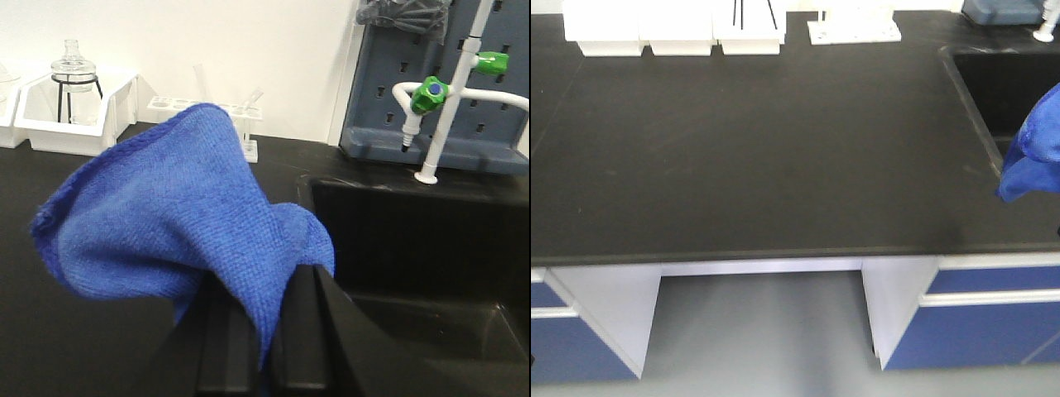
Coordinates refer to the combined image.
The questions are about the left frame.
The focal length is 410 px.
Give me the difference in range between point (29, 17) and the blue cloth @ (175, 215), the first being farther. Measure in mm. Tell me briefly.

By about 732 mm.

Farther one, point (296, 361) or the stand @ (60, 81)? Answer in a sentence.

The stand @ (60, 81) is further.

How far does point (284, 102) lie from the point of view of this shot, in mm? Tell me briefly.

About 928 mm from the camera.

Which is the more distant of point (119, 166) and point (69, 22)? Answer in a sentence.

The farther one is point (69, 22).

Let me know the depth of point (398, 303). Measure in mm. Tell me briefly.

Approximately 885 mm.

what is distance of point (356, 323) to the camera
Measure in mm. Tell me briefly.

86 mm from the camera.

